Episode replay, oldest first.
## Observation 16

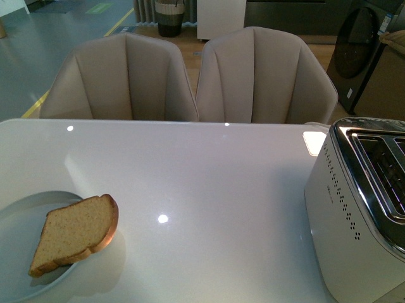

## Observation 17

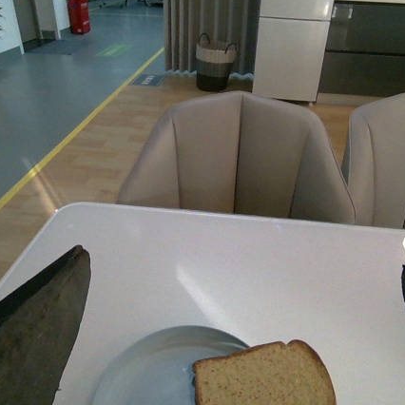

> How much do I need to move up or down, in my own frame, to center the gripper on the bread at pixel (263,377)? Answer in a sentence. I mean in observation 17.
The up/down offset of the bread at pixel (263,377) from the tool axis, in the gripper frame, is 0.304m down.
